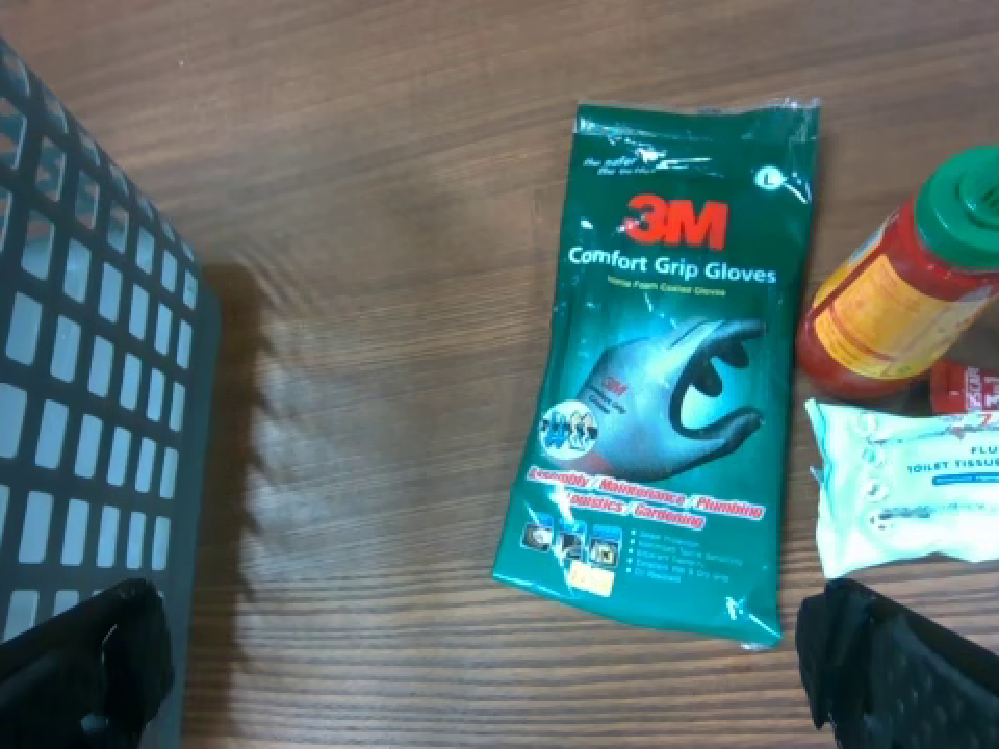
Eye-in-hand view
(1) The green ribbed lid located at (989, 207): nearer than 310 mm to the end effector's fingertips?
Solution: yep
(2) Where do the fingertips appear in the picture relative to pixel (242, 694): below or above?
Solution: above
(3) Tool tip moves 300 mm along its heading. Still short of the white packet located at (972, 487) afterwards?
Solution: nope
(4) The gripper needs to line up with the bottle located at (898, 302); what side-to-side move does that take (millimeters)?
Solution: right 156 mm
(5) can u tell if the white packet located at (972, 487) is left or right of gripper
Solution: right
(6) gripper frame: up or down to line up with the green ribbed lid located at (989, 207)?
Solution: up
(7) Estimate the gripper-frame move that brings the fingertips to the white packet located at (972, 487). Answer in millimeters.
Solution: right 212 mm; down 103 mm; forward 175 mm
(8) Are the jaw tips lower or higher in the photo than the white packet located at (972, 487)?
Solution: lower
